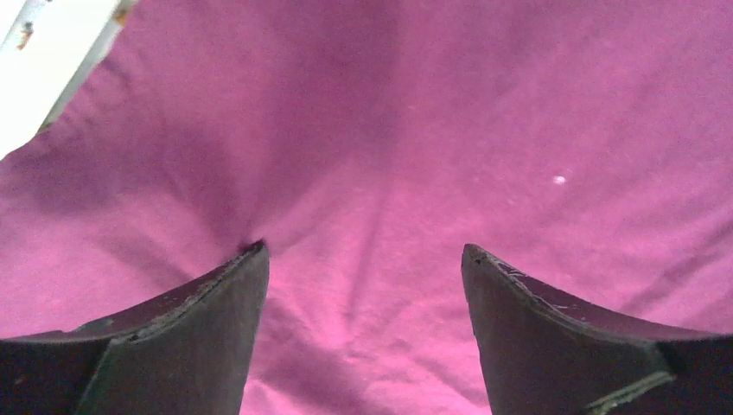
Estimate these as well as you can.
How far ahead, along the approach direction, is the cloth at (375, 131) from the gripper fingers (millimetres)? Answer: 40
